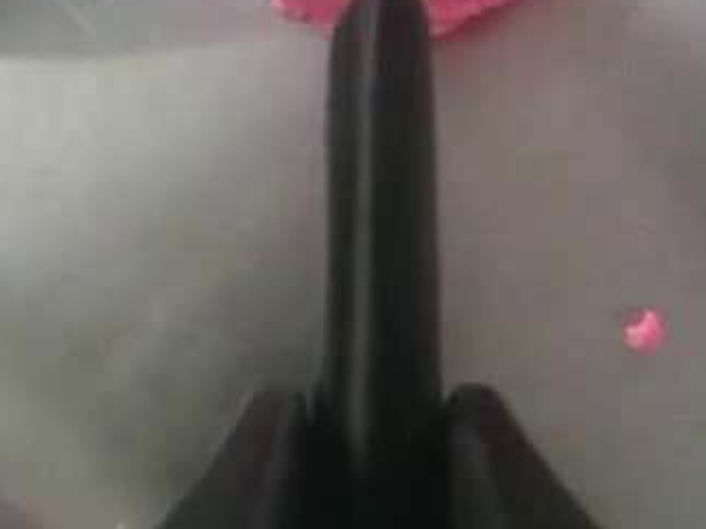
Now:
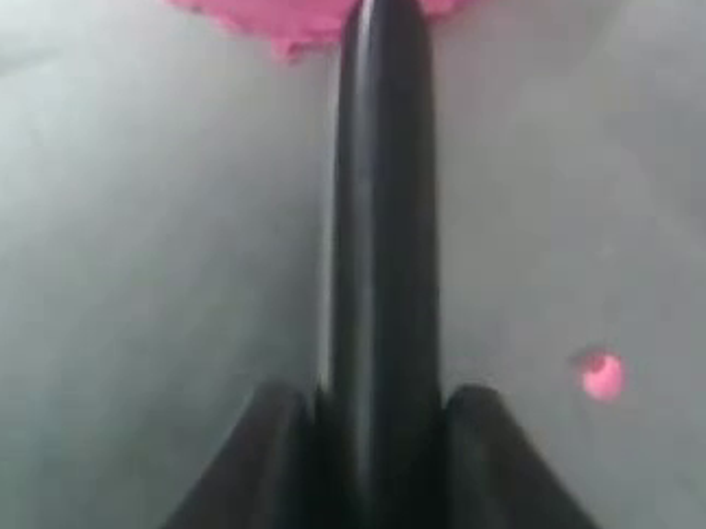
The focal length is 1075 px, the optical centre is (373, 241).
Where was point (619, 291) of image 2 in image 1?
[658, 254]
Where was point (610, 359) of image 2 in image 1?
[650, 314]
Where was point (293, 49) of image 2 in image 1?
hidden
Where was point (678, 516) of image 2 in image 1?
out of view
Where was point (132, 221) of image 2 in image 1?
[242, 191]
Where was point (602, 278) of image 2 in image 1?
[643, 243]
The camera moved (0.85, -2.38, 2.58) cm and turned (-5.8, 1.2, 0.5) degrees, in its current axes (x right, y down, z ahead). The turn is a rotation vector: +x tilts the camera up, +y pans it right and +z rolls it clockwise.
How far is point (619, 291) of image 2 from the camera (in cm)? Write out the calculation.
In image 1: (658, 254)
Lens distortion: small
Without the rotation = (658, 254) rotated by (5.8, -1.2, -0.5) degrees = (635, 143)
Shift in y = 143 − 291 = -148 px
Pixels from centre = 143 − 241 = -98 px
Depth = (focal length × move down − pixels from centre × move ahead) / shift = (1075 × (-2.38) − (-98) × 2.58) / (-148) = (-2558.5 − (-252.84)) / (-148) = -2305.66 / (-148) = 15.6 cm
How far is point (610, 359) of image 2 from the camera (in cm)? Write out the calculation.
In image 1: (650, 314)
Lens distortion: small
Without the rotation = (650, 314) rotated by (5.8, -1.2, -0.5) degrees = (626, 203)
Shift in y = 203 − 359 = -156 px
Pixels from centre = 203 − 241 = -38 px
Depth = (focal length × move down − pixels from centre × move ahead) / shift = (1075 × (-2.38) − (-38) × 2.58) / (-156) = (-2558.5 − (-98.04)) / (-156) = -2460.46 / (-156) = 15.8 cm
